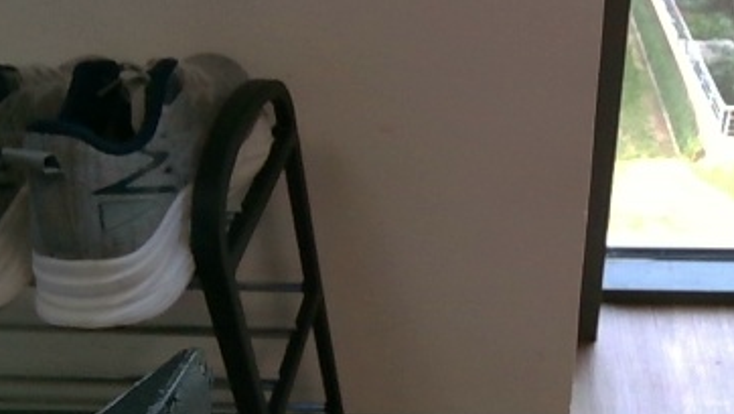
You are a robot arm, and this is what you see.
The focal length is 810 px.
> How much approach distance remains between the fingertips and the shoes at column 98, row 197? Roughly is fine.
29 centimeters
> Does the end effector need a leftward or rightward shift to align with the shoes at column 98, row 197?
Left
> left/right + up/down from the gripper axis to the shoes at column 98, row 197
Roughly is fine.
Left 21 centimeters, then down 14 centimeters
